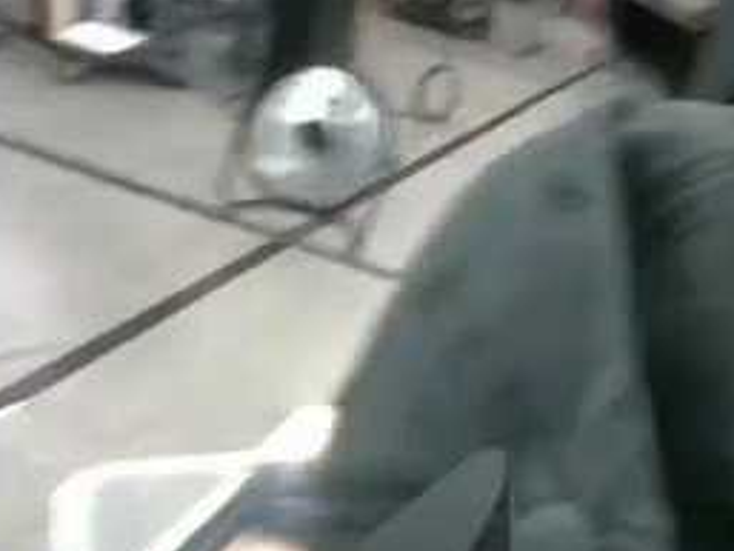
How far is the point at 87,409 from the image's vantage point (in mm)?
2333

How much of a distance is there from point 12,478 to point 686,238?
6.878 ft

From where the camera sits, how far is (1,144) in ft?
12.013

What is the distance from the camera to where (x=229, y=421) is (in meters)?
2.350

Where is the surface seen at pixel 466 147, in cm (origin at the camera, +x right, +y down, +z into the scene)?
(48.7, -60.4, 440.1)

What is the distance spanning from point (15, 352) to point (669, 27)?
7.948 feet

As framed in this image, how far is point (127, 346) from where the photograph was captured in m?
2.599

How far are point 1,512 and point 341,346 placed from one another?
1.028 m

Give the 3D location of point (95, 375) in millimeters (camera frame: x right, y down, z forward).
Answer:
(-646, 251, 2461)

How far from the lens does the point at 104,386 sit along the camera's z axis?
2425 mm

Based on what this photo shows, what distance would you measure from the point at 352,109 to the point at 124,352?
1.210 metres

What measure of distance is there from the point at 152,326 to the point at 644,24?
250.6 centimetres

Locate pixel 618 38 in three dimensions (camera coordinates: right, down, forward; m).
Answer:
(0.085, -0.081, 0.308)

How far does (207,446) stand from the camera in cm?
225.6

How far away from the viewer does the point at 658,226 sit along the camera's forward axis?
19.3cm

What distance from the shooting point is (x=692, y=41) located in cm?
28.3

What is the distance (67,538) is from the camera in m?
0.537
